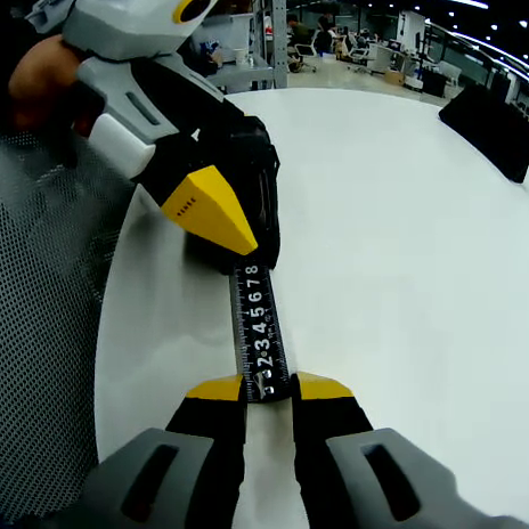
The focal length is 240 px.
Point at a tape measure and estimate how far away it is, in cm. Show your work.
Pixel: (257, 328)
Opposite edges: (234, 335), (279, 327)
Span in pixels = sqrt((279 - 234)^2 + (335 - 327)^2) = 46 px
Physical span: about 2.5 cm
Distance = focal length * physical span / span in pixels = 240 * 2.5 / 46 = 13.0 cm
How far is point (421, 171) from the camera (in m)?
0.229
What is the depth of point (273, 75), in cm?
72.2
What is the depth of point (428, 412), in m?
0.101
